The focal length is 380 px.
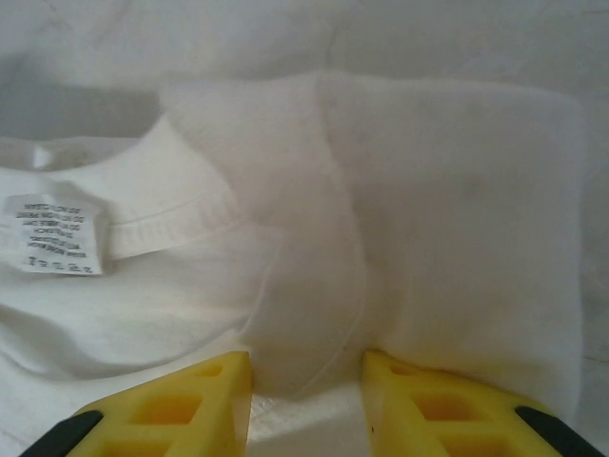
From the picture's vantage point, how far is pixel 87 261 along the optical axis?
4.20 inches

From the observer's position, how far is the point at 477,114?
3.28 inches

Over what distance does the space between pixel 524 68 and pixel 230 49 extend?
3.34 inches

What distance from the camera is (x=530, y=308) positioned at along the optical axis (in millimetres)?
78

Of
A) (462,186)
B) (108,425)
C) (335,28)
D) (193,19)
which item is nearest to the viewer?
(108,425)

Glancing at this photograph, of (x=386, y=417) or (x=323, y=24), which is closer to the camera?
(x=386, y=417)

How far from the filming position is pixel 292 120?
3.62 inches

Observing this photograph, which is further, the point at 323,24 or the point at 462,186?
the point at 323,24

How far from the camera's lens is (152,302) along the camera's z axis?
0.353ft

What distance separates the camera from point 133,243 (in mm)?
107

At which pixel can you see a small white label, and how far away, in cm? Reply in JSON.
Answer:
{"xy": [59, 233], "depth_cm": 10.7}

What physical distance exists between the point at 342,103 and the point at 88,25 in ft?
0.41

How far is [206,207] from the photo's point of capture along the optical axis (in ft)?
0.33

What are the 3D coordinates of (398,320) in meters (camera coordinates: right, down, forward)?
(0.023, 0.021, 0.087)

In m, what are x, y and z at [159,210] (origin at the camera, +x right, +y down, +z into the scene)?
(-0.039, -0.005, 0.103)

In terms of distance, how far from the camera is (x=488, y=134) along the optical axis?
0.269 ft

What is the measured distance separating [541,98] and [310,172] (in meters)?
0.05

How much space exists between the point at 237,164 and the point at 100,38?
0.10 m
